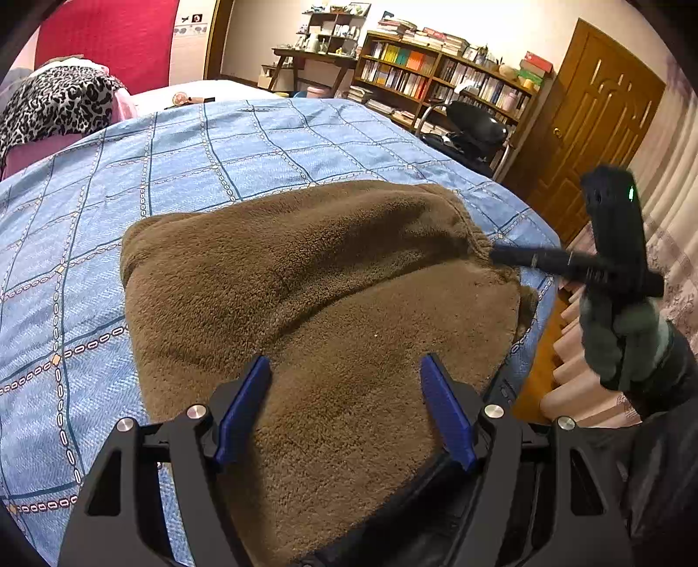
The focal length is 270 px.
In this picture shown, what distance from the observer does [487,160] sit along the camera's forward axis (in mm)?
1402

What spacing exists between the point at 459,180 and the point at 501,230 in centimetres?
20.0

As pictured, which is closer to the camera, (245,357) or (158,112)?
(245,357)

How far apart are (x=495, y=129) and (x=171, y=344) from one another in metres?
1.975

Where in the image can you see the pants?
(378, 334)

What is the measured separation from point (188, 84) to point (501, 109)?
2.665 meters

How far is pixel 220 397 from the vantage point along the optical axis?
0.074 metres

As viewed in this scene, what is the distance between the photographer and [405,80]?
1.857 meters

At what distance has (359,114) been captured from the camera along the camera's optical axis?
71.7 cm

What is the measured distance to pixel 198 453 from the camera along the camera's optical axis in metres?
0.049

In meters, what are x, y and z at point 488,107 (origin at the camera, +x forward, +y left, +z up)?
(1.509, -1.095, 1.390)

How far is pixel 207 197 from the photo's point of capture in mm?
328

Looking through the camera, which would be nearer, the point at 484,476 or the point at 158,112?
the point at 484,476

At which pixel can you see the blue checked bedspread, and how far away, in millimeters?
(217,152), 419 millimeters

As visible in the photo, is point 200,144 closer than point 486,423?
No

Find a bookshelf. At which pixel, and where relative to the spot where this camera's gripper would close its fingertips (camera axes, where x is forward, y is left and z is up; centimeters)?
(436,78), offset (148.8, -74.0, 175.3)

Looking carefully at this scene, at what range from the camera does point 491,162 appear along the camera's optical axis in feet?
4.745

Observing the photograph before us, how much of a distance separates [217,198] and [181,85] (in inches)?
96.73

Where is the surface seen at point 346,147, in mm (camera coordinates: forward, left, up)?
(541, 0, 313)

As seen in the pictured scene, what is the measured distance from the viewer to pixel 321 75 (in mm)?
2512
